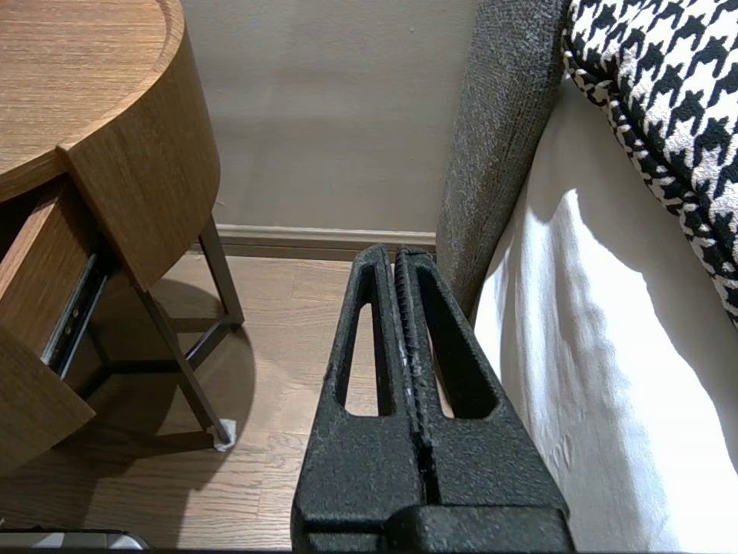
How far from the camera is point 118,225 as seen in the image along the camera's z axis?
33.7 centimetres

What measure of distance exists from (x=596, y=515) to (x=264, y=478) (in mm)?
577

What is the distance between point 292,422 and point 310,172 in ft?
1.328

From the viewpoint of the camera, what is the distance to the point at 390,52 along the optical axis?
595 millimetres

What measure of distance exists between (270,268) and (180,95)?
67.3 cm

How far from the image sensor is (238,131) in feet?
2.287

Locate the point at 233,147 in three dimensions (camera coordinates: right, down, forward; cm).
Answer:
(-20.3, -19.3, 71.9)

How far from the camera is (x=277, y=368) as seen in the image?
87.1 centimetres

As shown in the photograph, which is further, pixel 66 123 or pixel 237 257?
pixel 237 257

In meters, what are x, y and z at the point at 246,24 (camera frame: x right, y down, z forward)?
(-0.149, -0.306, 0.583)

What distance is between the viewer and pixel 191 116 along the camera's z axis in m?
0.383

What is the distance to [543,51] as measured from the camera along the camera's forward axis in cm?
31.0

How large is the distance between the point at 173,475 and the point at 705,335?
0.739 m

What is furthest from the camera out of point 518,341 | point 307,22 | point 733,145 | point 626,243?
point 307,22

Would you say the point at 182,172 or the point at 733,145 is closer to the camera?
the point at 733,145

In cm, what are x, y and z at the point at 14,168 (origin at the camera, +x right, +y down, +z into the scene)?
(-20.7, -6.3, 27.1)

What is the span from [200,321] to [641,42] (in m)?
0.829

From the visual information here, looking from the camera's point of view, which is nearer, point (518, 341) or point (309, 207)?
point (518, 341)

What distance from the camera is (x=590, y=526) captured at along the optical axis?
0.279 metres

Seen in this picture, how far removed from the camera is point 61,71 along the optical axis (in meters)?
0.365

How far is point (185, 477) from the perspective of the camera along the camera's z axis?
737mm

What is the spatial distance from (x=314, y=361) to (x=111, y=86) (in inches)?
24.22

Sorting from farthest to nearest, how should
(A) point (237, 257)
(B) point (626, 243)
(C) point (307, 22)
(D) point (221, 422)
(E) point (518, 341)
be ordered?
(A) point (237, 257) → (D) point (221, 422) → (C) point (307, 22) → (E) point (518, 341) → (B) point (626, 243)
